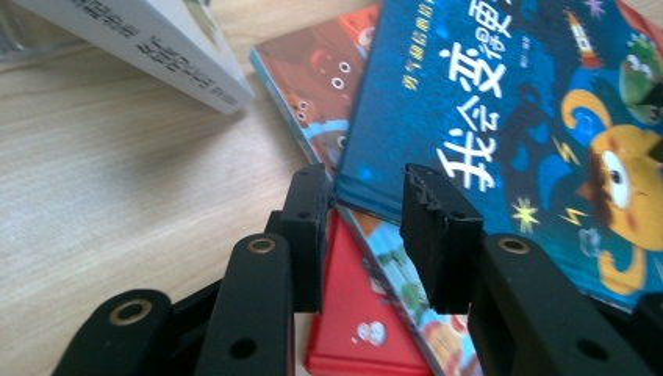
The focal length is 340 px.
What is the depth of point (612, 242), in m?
0.19
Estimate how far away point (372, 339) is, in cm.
14.9
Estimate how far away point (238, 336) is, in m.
0.05
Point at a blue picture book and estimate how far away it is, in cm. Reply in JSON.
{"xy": [510, 99], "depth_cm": 18.5}
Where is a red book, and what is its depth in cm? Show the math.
Location: (360, 340)
Opposite edges: (310, 337), (386, 293)
Size in the image = √((386 − 310)² + (337 − 293)²) = 88 px
True size ≈ 3.9 cm
Distance from the camera = focal length × true size ÷ size in the image = 340 × 3.9 ÷ 88 = 15.1 cm
